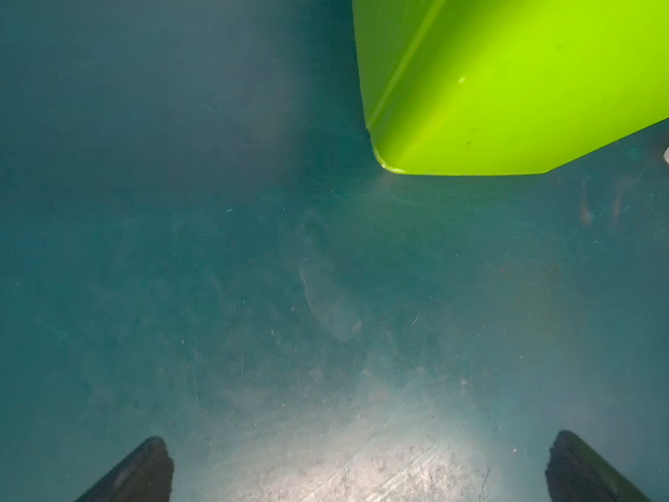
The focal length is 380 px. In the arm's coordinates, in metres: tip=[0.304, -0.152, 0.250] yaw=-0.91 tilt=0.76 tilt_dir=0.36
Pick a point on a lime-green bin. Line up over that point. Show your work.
Lime-green bin: at (521, 62)
Spot straight below the gripper: (277, 367)
Offset right in the picture: about 0.108 m
Offset up in the picture: about 0.158 m
Picture right, in the arm's axes = (cos(yaw), sin(yaw)) = (cos(-0.91), sin(-0.91)) = (0.614, -0.790)
Picture up, in the arm's axes = (-sin(yaw), cos(yaw)) = (0.790, 0.614)
Move = offset right * picture right + offset up * picture up = 0.108 * (0.614, -0.790) + 0.158 * (0.790, 0.614) = (0.191, 0.012) m
New position = tip + move = (0.304, -0.152) + (0.191, 0.012) = (0.495, -0.140) m
Length of the move = sqrt(0.191^2 + 0.012^2) = 0.191 m
Lined up before the move (within 0.02 m)? 0.191 >= 0.02, so no
